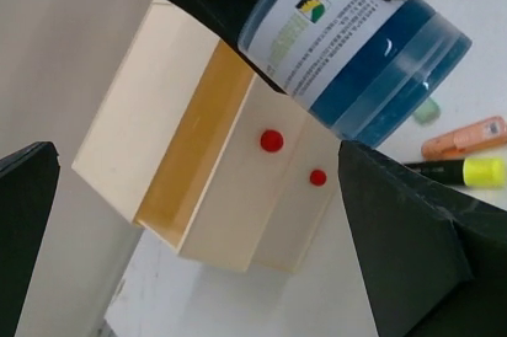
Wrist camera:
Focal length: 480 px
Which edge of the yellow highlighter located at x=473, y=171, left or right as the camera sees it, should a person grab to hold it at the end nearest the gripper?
left
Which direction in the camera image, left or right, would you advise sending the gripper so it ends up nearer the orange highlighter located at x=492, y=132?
right
